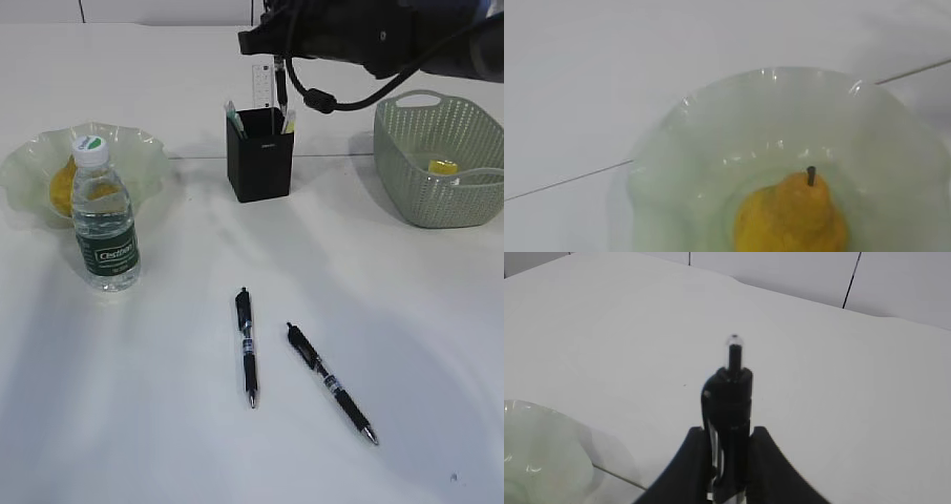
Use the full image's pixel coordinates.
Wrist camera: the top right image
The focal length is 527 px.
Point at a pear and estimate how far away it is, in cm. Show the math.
Position in the image: (792, 227)
Endpoints: (734, 246), (841, 213)
Size in pixels = sqrt((841 - 734)^2 + (246 - 213)^2) = 112 px
Real size: about 7.3 cm
Distance from the camera = focal length * real size / size in pixels = 527 * 7.3 / 112 = 34.3 cm
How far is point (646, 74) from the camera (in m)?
0.531
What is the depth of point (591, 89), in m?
0.533
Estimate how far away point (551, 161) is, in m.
0.488
